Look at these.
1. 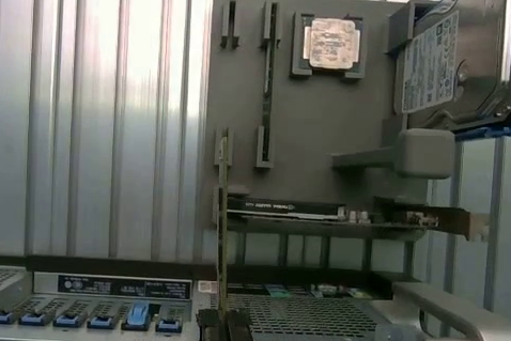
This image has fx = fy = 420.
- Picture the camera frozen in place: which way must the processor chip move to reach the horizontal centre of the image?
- left
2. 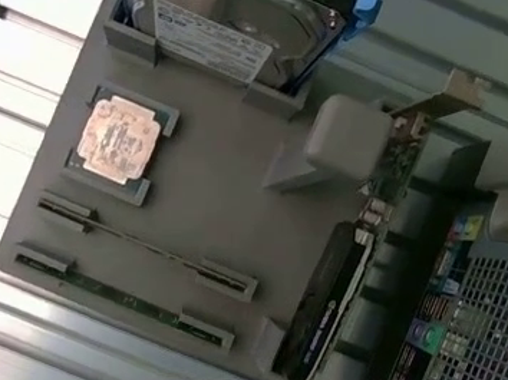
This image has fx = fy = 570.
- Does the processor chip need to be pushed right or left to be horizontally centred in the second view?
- right
